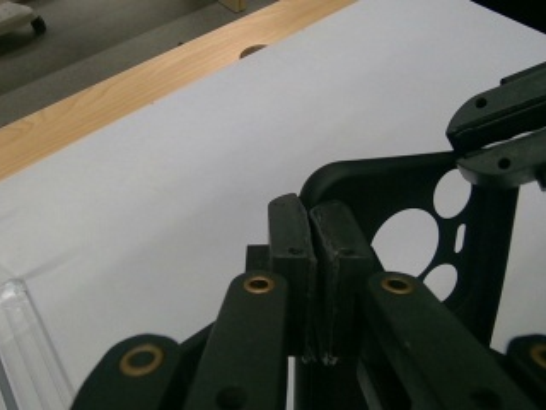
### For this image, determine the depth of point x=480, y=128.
~9.4 cm

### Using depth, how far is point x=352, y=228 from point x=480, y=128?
~4.3 cm

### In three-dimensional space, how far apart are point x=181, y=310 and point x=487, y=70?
~37.7 cm

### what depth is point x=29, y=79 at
~137.3 cm

